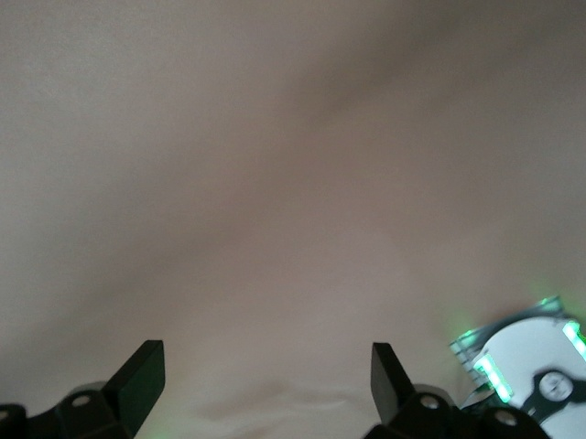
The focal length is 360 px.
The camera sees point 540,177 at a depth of 446 mm.
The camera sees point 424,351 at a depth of 648 mm.
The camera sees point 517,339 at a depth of 592 mm.
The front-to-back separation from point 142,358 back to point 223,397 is 556 mm.
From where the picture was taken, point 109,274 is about 485 mm away.
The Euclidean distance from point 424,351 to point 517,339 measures 154 mm.
